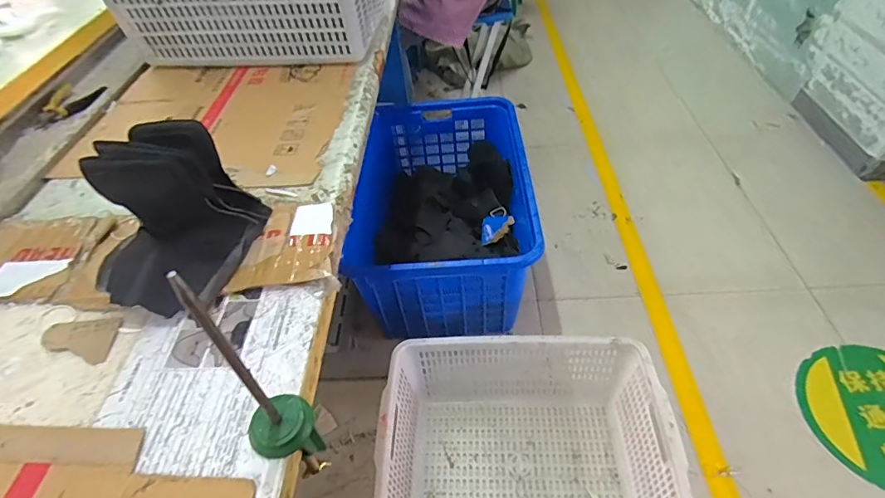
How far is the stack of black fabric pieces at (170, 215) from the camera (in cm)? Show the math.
Edges: (170, 119), (170, 318)
Actual size ≈ 24.7 cm
Apparent size = 318 − 119 = 199 px
Focal length ≈ 470 px
Depth = focal length × actual size / apparent size = 470 × 24.7 / 199 = 58.3 cm
